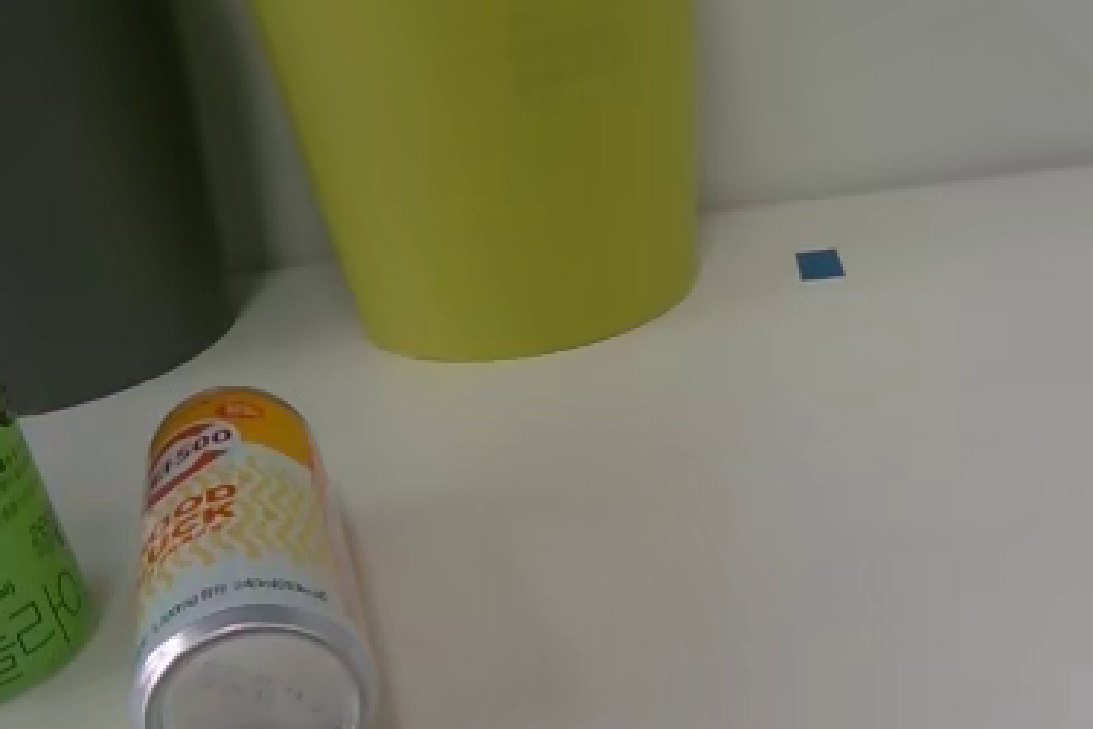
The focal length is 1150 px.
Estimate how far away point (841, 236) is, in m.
0.550
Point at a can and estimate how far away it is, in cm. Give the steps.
Position in the image: (251, 625)
Endpoints: (138, 592), (356, 592)
Apparent span = 356 - 138 = 218 px
Real span ≈ 4.9 cm
Distance = focal length × real span / apparent span = 1150 × 4.9 / 218 = 25.8 cm
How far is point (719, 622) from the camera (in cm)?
29.8
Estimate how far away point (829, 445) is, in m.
0.372
